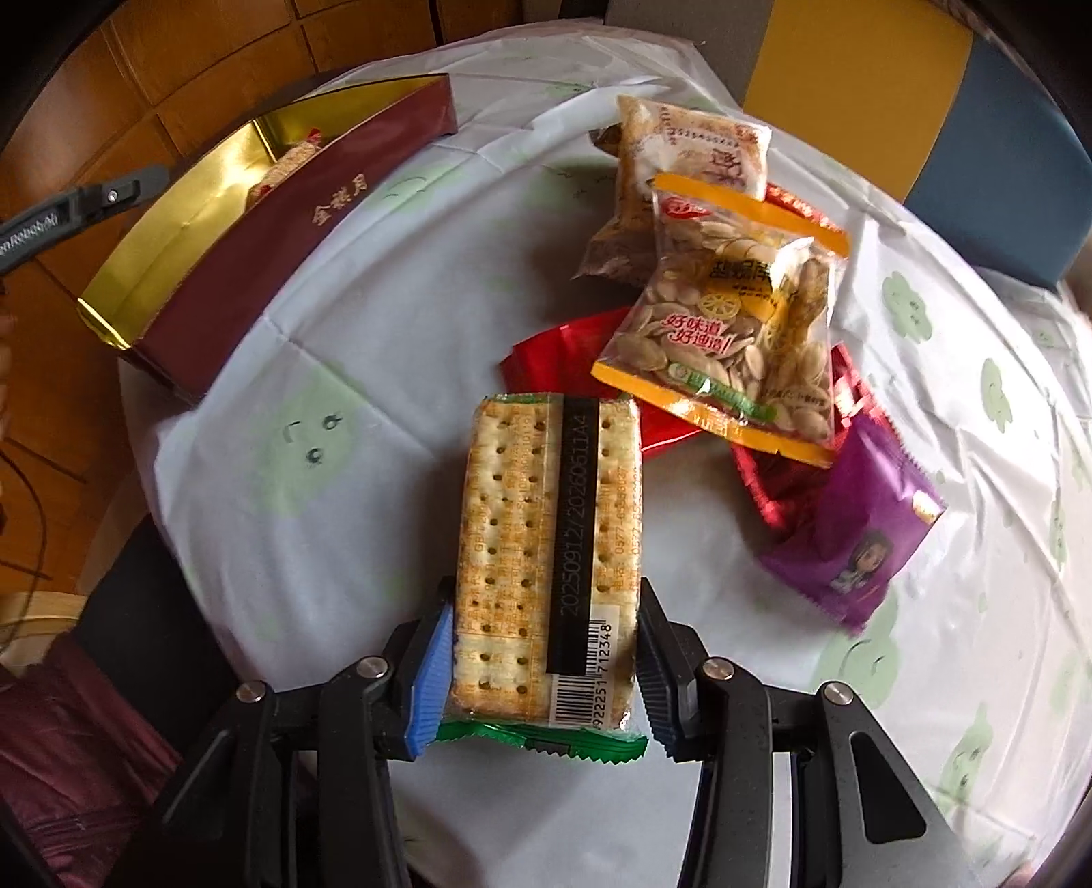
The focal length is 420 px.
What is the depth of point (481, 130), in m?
0.225
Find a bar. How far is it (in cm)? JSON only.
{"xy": [286, 167], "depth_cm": 19.2}
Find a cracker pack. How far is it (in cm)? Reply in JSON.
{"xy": [546, 518], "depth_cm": 10.4}
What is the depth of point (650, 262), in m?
0.139
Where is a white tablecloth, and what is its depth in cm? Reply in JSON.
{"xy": [409, 307], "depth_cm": 16.6}
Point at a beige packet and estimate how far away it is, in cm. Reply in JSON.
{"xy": [682, 158], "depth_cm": 12.6}
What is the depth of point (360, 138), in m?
0.160
